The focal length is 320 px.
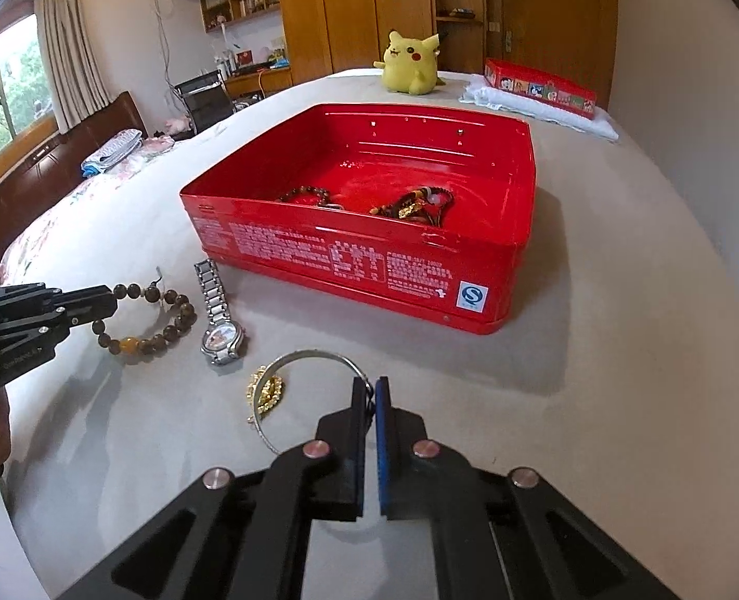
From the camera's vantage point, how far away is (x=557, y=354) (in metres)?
0.168

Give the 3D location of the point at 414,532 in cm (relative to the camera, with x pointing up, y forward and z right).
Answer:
(-10.3, 11.4, 2.0)

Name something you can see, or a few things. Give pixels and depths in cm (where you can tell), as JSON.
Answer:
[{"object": "silver bangle", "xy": [311, 354]}, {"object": "red tin", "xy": [368, 261], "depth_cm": 17.8}]

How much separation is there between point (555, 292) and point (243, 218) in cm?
22.0

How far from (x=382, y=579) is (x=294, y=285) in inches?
7.50

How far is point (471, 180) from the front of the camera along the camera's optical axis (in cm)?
31.3

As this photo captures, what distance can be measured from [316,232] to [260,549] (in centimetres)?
16.0

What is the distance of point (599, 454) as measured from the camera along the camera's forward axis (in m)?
0.123

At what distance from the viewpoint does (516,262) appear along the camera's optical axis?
0.473 ft

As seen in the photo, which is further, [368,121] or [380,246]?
[368,121]

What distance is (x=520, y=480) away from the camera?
0.204 feet

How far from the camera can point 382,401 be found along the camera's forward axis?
0.104 meters

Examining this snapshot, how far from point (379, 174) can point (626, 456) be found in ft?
1.102

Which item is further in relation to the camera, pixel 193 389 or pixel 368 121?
pixel 368 121

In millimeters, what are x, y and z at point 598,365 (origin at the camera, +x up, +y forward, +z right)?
(-40, 158, 143)

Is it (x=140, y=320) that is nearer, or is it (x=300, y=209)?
(x=300, y=209)

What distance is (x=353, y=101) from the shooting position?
1.904 ft

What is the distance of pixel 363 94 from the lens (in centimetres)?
63.1
